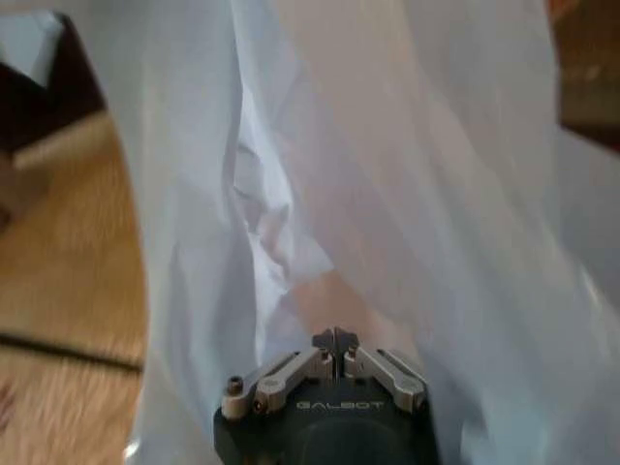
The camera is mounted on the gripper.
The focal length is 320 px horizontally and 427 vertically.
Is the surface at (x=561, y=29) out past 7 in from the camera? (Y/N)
Y.
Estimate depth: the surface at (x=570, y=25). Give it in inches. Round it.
About 16 in from the camera.
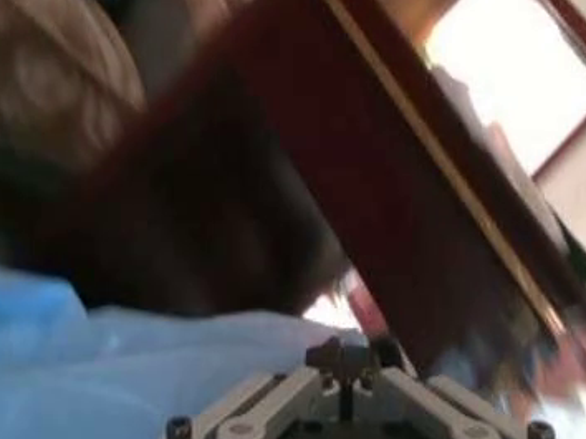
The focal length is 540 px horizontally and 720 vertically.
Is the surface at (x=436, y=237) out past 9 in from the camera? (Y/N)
Y.
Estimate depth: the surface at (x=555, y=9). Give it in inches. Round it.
About 113 in from the camera.
